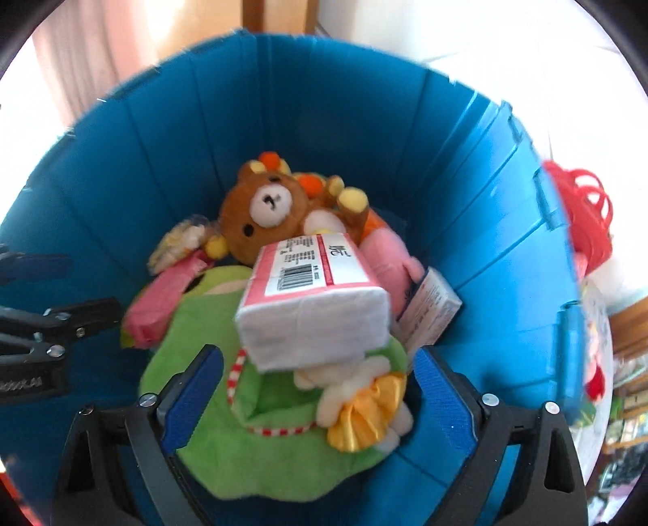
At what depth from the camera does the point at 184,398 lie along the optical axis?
72 mm

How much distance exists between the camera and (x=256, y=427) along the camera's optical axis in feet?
0.460

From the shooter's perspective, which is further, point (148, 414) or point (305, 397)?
point (305, 397)

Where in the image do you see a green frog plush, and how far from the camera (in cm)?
(259,424), 14.1 cm

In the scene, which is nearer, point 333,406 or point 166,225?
point 333,406

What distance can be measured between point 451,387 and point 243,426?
0.132m

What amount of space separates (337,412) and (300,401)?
0.092 ft

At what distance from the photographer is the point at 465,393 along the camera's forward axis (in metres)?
0.073

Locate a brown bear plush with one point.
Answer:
(267, 211)

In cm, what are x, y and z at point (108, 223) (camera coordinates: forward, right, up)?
(18.3, -21.6, 5.4)

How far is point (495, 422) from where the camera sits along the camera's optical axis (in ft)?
0.181

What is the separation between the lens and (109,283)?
0.204 metres

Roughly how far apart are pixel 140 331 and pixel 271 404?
16.4cm

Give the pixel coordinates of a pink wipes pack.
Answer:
(161, 299)

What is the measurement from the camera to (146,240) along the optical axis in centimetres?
24.6

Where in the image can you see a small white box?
[429,311]

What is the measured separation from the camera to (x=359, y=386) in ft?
0.482

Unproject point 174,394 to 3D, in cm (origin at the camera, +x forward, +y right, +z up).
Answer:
(7.1, -5.2, -4.2)

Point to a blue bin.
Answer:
(465, 211)

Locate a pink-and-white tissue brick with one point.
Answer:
(316,307)

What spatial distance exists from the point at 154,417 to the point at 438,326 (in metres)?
0.206

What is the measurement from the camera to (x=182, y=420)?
6.7 centimetres
